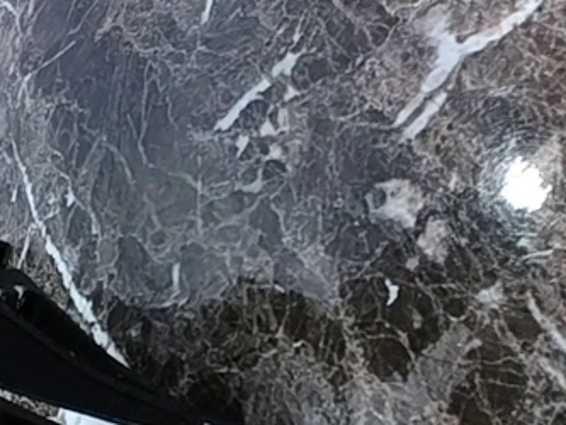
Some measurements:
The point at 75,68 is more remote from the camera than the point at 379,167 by 0.14 meters.
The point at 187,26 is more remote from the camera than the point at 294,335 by 0.08 meters.
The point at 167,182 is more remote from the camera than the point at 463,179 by 0.08 meters.
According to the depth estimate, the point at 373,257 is 0.14 meters from the camera.
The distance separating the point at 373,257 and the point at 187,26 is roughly 0.14 meters.
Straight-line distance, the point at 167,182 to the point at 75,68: 0.13 meters.
